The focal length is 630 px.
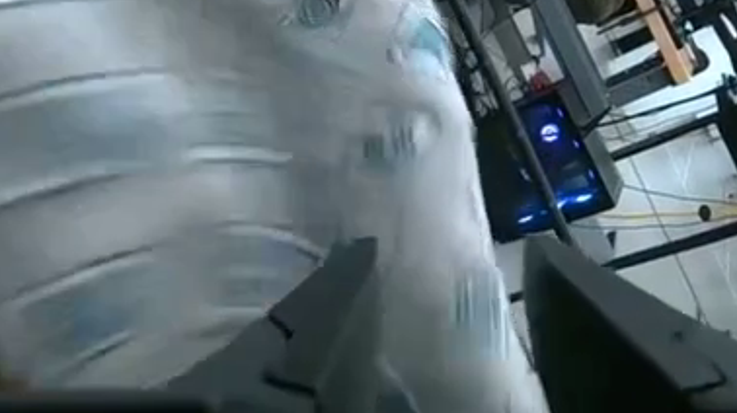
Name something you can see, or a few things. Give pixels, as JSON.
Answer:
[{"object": "patterned cloth", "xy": [170, 133]}]

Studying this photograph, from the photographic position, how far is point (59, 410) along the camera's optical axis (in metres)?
0.037

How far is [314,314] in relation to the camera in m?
0.076

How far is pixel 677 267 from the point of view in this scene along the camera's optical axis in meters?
2.811

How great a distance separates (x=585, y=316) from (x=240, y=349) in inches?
1.65

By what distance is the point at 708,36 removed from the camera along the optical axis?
2160 millimetres

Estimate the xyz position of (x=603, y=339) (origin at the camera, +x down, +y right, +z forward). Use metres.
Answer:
(0.016, 0.028, 0.074)

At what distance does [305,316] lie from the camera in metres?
0.076

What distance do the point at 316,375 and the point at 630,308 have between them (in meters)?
0.040

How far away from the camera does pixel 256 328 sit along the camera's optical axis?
0.239ft

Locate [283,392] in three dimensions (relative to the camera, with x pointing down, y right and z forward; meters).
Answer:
(0.017, -0.008, 0.060)

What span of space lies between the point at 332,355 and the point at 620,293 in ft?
0.129

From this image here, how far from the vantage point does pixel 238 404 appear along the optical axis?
0.132ft

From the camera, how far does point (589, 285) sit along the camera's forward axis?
0.084m
